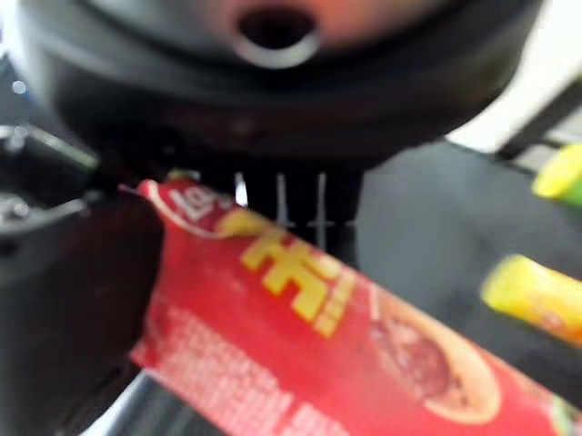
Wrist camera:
Question: What's the camera's distance to the point at column 510, row 33?
Answer: 5.2 cm

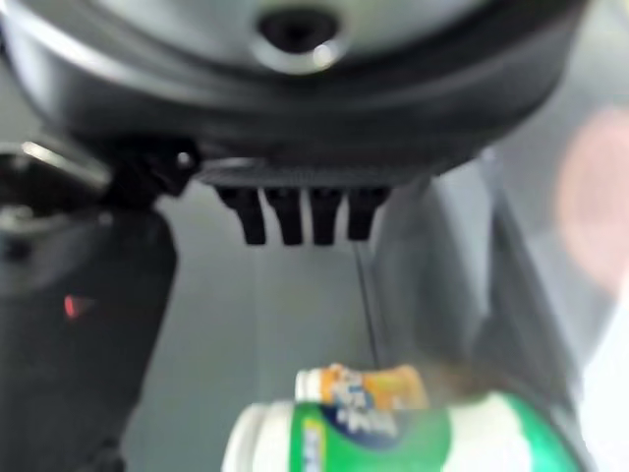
Question: What's the camera's distance to the point at column 514, row 328?
Answer: 15.4 cm

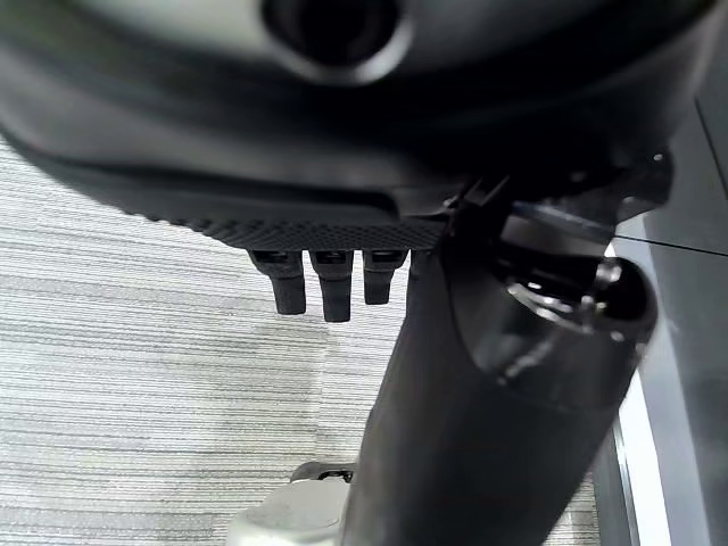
Question: What's the camera's distance to the point at column 101, row 423?
Answer: 51.7 cm

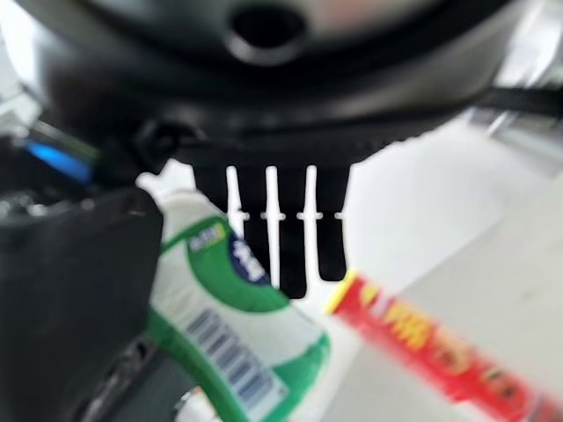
Question: What's the camera's distance to the point at column 74, row 301?
Answer: 6.6 cm

